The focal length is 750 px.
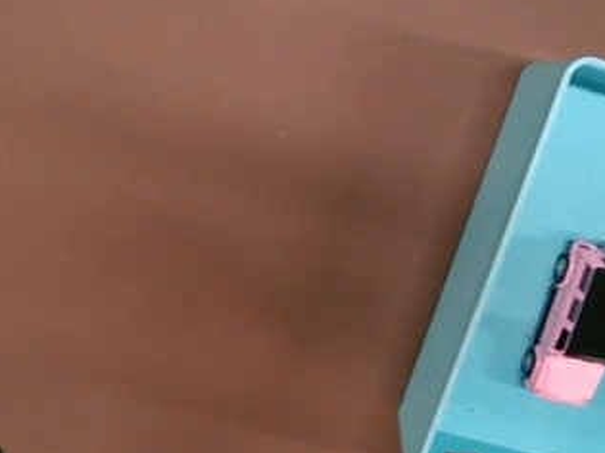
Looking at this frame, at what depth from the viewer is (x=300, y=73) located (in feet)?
1.721

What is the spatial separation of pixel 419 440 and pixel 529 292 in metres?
0.147

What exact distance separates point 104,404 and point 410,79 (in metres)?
0.347

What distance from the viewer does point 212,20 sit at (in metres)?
0.511

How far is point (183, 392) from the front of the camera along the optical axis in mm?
594

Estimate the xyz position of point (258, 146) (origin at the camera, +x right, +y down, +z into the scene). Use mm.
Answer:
(-32, -58, 539)

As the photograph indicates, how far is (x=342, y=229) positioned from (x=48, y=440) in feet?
0.969

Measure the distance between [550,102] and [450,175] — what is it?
11.6cm

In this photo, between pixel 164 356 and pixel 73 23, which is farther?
pixel 164 356

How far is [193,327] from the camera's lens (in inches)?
22.73

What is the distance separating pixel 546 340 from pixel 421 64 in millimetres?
230

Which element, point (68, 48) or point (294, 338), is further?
point (294, 338)

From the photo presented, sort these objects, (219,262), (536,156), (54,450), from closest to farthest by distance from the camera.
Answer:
(536,156) < (219,262) < (54,450)

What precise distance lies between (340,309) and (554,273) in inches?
6.50

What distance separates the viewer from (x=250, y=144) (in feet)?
1.765

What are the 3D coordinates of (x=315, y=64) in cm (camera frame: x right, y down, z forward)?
(0.9, -11.5, 52.3)

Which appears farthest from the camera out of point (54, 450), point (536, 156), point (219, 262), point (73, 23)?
point (54, 450)

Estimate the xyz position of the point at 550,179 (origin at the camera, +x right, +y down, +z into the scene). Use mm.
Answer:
(183, -35, 554)

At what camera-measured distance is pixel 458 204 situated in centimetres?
55.7

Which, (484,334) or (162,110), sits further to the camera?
(484,334)

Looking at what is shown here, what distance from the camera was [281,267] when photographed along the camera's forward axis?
566mm

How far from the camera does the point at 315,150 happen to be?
54.1 cm

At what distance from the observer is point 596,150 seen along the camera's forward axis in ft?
1.801
